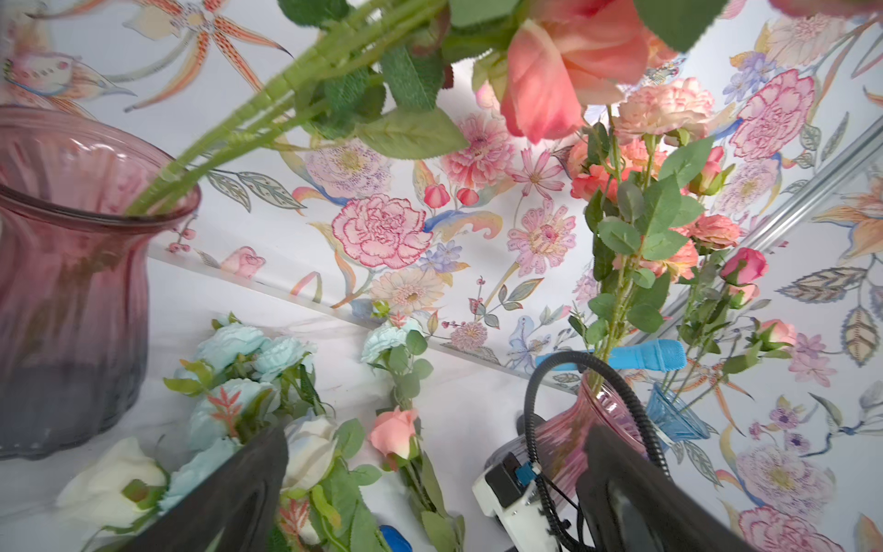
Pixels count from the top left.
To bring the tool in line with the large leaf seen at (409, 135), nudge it left.
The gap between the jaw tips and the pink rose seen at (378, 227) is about 43.0 centimetres.
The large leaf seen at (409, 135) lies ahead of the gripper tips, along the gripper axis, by 12.4 centimetres.
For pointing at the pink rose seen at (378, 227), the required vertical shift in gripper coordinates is down.
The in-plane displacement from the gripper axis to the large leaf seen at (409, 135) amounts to 1.6 centimetres left and 7.3 centimetres up.
